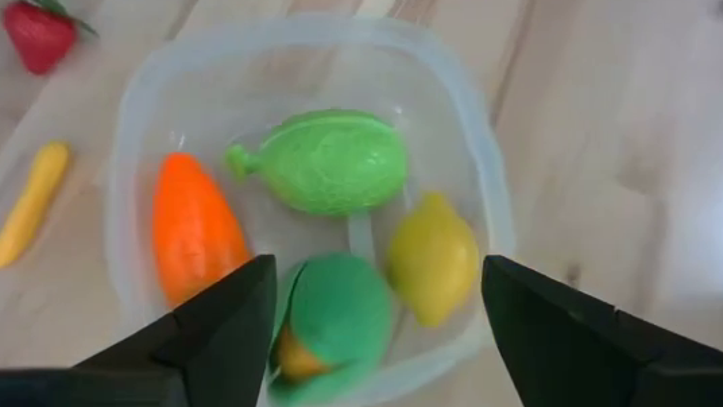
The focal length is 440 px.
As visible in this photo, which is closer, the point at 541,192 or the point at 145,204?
the point at 145,204

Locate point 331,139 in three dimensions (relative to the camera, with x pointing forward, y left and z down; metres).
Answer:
(0.189, 0.013, -0.028)

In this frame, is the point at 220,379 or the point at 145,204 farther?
the point at 145,204

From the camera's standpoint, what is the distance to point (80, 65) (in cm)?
23.2

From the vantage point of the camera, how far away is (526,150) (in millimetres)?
262

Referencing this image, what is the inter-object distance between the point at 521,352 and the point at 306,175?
12.3 cm

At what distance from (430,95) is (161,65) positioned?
0.134 m

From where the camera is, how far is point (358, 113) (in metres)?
0.199

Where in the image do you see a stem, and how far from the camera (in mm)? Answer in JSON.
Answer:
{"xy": [239, 162], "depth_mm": 194}

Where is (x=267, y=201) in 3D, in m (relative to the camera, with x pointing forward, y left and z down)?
(0.228, 0.049, -0.001)

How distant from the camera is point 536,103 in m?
0.270

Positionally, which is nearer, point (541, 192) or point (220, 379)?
point (220, 379)

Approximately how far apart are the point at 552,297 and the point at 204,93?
0.191m

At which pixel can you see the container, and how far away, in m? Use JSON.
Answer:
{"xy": [487, 201], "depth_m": 0.203}

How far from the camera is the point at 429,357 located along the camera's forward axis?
0.743ft

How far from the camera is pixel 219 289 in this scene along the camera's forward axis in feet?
0.275

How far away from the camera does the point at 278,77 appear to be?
0.239m

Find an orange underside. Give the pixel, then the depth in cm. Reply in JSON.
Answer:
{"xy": [300, 357], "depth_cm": 15.7}

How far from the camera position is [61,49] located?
0.217 m

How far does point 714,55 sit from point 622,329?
325 mm
